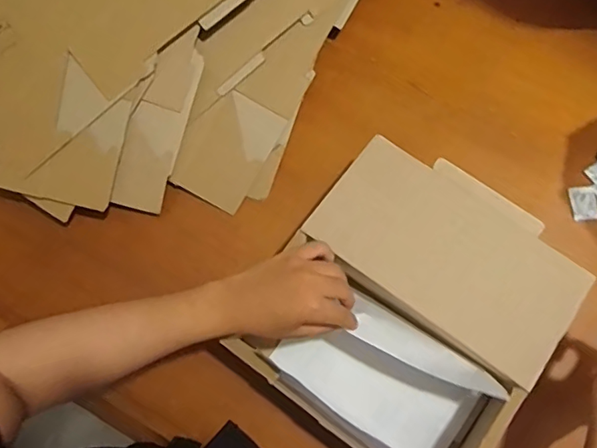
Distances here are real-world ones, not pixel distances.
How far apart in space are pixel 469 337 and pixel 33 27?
591 mm

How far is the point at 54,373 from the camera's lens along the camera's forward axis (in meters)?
0.39

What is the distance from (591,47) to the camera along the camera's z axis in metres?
0.63

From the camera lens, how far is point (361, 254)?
518 millimetres

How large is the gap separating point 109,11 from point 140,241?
0.26 meters

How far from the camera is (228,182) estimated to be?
61.8 centimetres

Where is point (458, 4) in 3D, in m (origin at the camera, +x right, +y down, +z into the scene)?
(0.212, -0.289, 0.668)

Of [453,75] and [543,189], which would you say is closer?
[543,189]

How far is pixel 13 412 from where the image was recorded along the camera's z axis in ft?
1.23

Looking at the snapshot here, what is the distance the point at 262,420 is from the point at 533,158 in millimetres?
453

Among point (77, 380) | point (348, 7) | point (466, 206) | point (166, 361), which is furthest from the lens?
point (348, 7)

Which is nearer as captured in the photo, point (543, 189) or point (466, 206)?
point (466, 206)

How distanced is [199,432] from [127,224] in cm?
26.2

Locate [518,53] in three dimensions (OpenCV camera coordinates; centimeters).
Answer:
(28.4, -21.9, 64.4)

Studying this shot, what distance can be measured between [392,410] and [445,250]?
186 mm

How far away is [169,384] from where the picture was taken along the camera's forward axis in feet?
1.86

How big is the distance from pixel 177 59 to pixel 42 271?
0.30m

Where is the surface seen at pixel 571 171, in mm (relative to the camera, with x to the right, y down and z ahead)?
(329, -63, 589)

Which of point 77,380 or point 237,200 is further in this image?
point 237,200

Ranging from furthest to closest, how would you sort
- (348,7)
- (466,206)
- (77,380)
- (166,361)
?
(348,7) → (166,361) → (466,206) → (77,380)

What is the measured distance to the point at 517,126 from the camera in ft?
2.04

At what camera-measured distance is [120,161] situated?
0.60 m

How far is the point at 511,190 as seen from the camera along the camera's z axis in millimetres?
601
